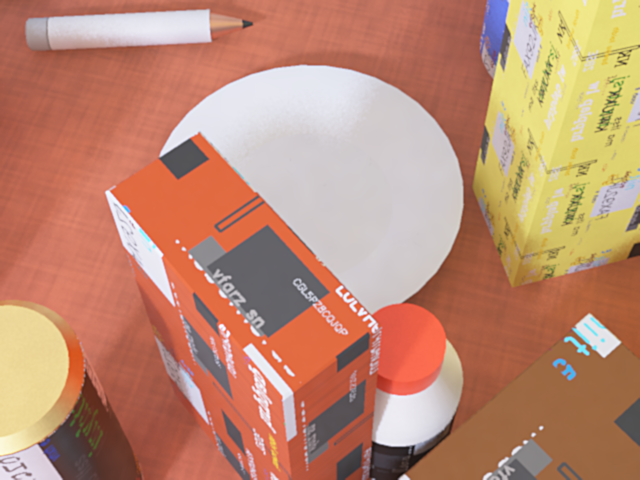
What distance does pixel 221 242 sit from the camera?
326 millimetres

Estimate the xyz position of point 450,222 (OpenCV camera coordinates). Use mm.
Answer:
(60, -8, 504)

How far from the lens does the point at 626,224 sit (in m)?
0.48

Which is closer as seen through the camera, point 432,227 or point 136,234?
point 136,234

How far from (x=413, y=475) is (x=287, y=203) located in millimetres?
177

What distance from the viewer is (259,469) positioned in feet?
1.34

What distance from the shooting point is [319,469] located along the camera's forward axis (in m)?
0.38

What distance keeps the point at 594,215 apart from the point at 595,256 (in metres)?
0.04

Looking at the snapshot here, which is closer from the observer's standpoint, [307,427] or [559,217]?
[307,427]

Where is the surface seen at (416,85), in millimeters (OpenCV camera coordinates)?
(49, -79, 563)

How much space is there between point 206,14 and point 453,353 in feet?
0.81

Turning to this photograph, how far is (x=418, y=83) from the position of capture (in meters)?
0.56

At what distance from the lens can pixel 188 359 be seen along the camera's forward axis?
39.4 cm

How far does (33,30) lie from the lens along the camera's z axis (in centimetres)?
56.4

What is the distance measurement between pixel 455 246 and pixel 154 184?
0.21 meters

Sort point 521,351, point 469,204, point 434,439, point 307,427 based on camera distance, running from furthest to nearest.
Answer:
point 469,204 > point 521,351 > point 434,439 > point 307,427

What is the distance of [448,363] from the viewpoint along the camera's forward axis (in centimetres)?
40.0
